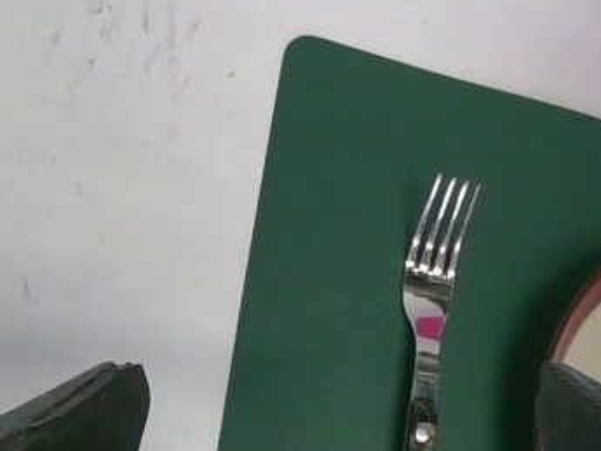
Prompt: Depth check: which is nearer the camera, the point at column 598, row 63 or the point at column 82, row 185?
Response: That would be the point at column 82, row 185.

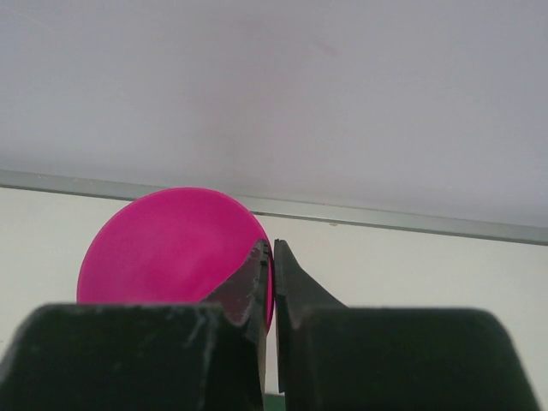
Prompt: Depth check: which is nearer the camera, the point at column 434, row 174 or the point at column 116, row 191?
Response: That would be the point at column 434, row 174.

